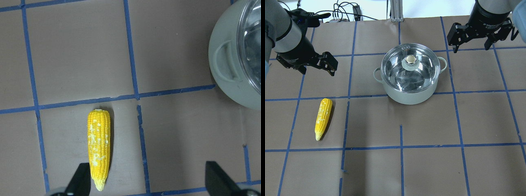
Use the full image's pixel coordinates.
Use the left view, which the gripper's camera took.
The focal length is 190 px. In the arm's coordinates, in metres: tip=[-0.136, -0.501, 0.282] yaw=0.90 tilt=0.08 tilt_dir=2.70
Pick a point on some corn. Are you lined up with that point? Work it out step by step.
Corn: pixel (99, 149)
Going straight down, the gripper lands at: (139, 119)
Error right in the picture ~ -0.086 m
Error up in the picture ~ -0.057 m
Picture right, in the arm's axes = (cos(yaw), sin(yaw)) = (cos(0.90), sin(0.90)) = (0.622, 0.783)
Picture up, in the arm's axes = (-sin(yaw), cos(yaw)) = (-0.783, 0.622)
Move = error right * picture right + error up * picture up = -0.086 * (0.622, 0.783) + (-0.057) * (-0.783, 0.622) = (-0.009, -0.103) m
Goal = tip + move = (-0.136, -0.501) + (-0.009, -0.103) = (-0.145, -0.604) m
Distance to move = sqrt((-0.009)**2 + (-0.103)**2) = 0.103 m
Lined up (within 0.02 m)? 0.103 >= 0.02, so no
